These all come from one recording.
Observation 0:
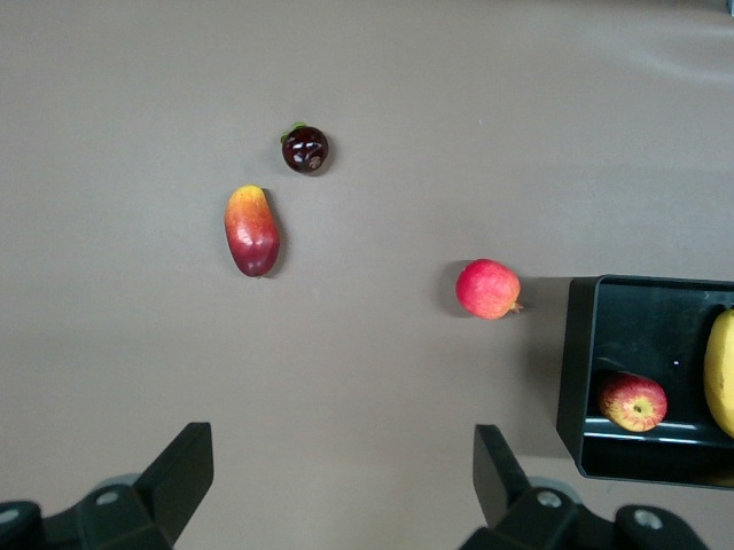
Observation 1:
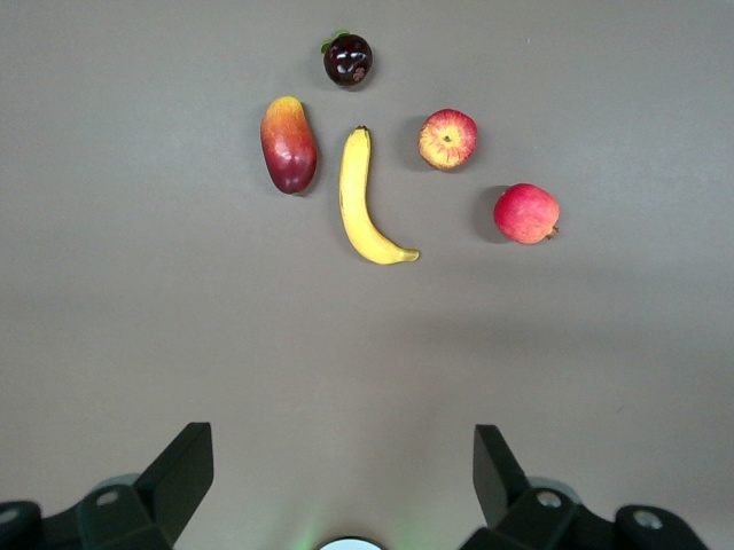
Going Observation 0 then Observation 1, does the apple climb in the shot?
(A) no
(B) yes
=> (B)
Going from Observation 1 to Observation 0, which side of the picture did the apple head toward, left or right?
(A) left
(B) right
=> (B)
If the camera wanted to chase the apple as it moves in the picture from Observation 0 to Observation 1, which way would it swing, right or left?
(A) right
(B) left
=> (B)
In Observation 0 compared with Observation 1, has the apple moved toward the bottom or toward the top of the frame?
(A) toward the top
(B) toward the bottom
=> (B)
